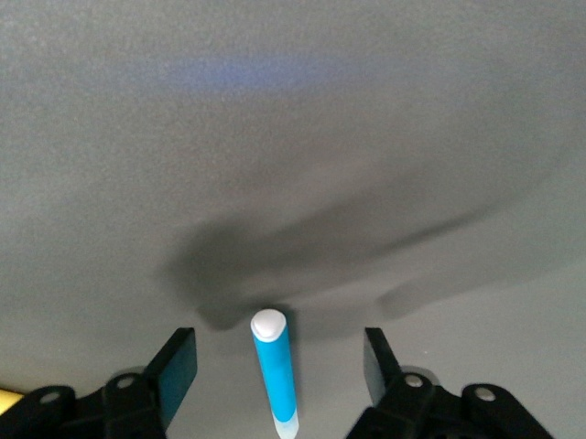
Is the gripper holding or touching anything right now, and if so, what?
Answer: Nothing
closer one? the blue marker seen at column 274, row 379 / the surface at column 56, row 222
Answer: surface at column 56, row 222
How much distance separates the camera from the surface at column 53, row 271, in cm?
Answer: 12.9
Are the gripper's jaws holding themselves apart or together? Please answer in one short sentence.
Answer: The gripper is open, with its two jaws apart.
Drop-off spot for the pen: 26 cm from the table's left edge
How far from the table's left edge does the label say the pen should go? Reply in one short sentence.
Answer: The pen should go 26 cm from the table's left edge.
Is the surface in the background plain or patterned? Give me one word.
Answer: Plain
